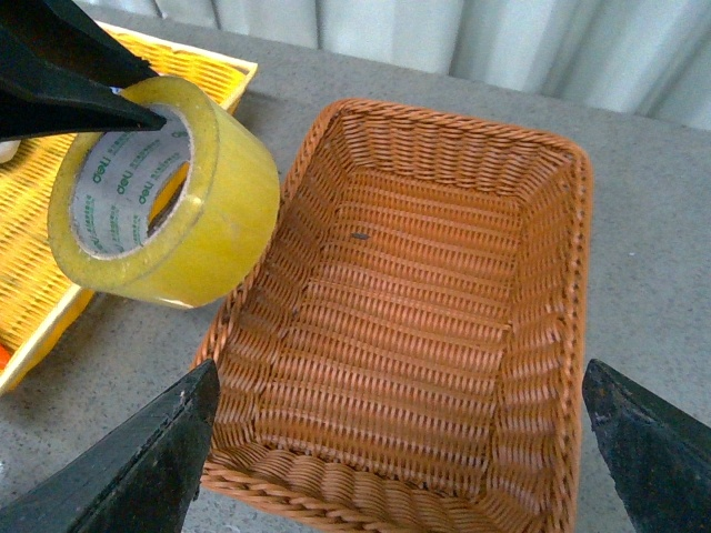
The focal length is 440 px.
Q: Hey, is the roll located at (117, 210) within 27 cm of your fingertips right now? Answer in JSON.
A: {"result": true}
